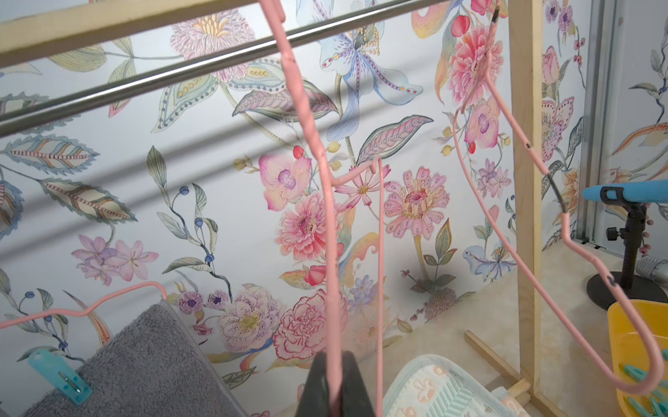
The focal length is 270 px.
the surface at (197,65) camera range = 6.7 inches
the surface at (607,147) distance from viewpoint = 25.0 inches
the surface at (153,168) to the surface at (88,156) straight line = 2.7 inches
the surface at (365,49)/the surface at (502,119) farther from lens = The surface at (502,119)
